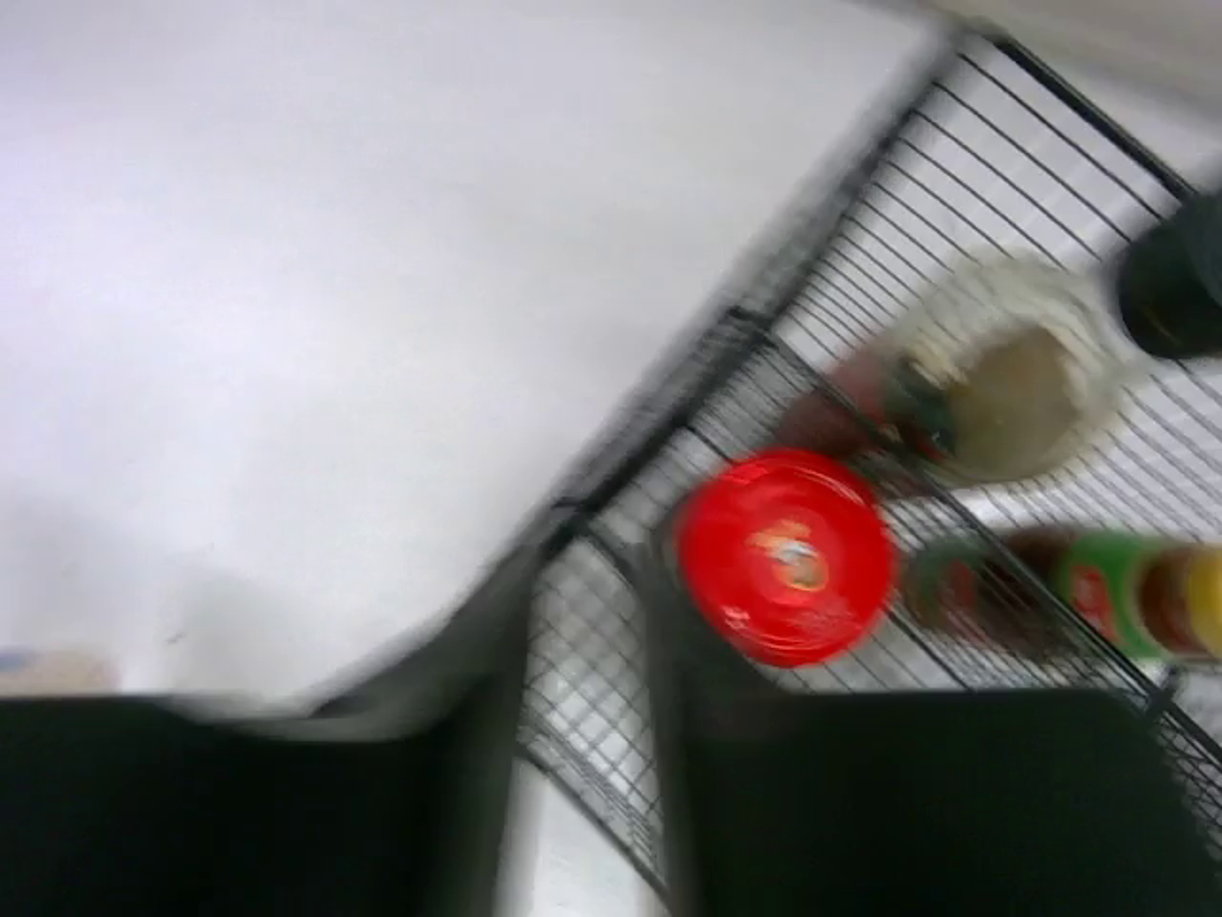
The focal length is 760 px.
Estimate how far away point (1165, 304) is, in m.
0.129
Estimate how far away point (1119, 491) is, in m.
0.399
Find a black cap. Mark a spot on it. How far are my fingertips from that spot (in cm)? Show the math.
Where the fingertips would meet: pixel (588, 561), depth ~ 14.9 cm
Black cap: pixel (1169, 276), depth ~ 12.7 cm
Ahead = object depth - fingertip depth = 12.7 - 14.9 = -2.2 cm
Right of the fingertips ~ 10.0 cm
Down from the fingertips ~ -5.1 cm
Total distance = sqrt(ahead**2 + right**2 + down**2) = sqrt((-2.2)**2 + 10.0**2 + (-5.1)**2) = 11.4 cm
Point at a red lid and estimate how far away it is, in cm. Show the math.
Position in the image: (787, 554)
Edge pixels: (741, 462), (835, 652)
Apparent span = sqrt((835 - 741)**2 + (652 - 462)**2) = 212 px
Actual span ~ 6.2 cm
Depth = focal length * actual span / apparent span = 760 * 6.2 / 212 = 22.2 cm
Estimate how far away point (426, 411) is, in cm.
40.6
